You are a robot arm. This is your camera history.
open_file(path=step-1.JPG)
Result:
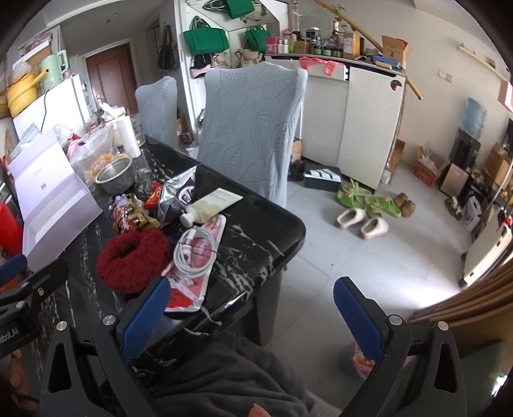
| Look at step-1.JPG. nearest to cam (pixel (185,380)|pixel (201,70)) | pixel (185,380) |
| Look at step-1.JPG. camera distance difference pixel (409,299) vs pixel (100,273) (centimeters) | 62 |
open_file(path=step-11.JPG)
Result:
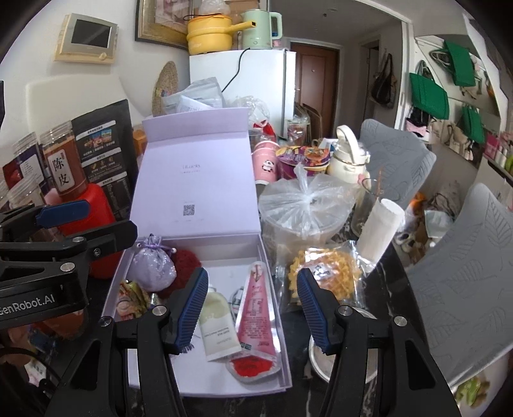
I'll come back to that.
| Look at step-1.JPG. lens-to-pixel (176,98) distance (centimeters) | 68 |
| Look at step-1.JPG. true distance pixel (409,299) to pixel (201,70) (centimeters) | 252 |
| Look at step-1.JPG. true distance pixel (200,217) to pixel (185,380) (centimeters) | 31 |
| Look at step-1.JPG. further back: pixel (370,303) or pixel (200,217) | pixel (200,217) |
